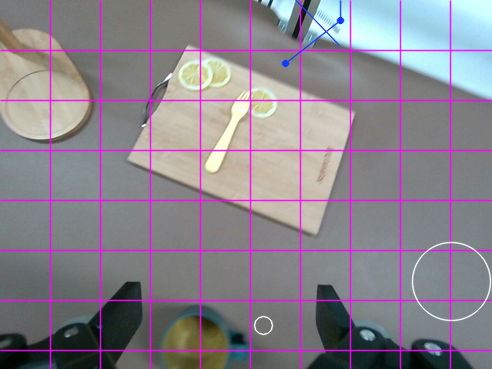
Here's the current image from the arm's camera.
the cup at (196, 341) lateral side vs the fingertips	left
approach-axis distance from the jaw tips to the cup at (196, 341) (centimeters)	24.6
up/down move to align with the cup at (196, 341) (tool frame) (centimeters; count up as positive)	-18.1
